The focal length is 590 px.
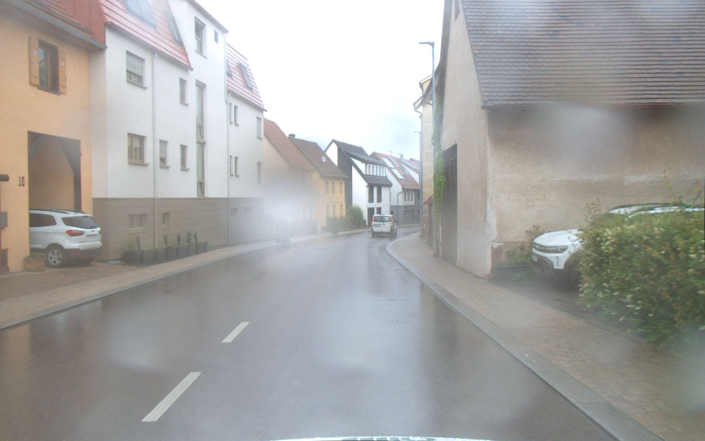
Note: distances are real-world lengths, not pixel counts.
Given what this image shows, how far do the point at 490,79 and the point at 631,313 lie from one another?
8407mm

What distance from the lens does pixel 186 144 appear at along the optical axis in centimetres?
2720

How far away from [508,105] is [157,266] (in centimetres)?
1273

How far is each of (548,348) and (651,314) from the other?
1.23 meters

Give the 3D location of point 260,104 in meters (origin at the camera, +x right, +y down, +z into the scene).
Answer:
(-6.60, -7.25, 40.00)

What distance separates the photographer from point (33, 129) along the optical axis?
17.1 metres

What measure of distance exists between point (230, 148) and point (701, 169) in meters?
24.4

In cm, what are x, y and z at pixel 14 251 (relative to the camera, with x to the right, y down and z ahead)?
(-938, 90, 1620)

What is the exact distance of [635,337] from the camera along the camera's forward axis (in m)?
7.31

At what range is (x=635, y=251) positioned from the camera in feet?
23.0

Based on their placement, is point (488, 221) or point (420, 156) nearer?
point (488, 221)

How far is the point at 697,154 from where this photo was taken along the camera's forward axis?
14.6 meters

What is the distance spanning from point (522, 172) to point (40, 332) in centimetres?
1455

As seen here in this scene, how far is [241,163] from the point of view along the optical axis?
35586 mm

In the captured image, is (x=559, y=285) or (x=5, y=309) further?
(x=559, y=285)

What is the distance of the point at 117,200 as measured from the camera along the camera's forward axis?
20762mm

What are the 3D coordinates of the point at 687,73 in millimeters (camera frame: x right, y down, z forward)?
(8095, -3365, 14593)

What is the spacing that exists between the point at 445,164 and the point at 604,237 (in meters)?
14.2

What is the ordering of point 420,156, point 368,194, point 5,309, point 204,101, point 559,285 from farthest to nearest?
1. point 368,194
2. point 420,156
3. point 204,101
4. point 559,285
5. point 5,309

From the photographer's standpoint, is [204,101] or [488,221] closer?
[488,221]

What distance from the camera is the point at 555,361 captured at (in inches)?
251

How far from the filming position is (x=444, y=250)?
74.2 feet

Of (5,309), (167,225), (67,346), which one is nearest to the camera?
(5,309)
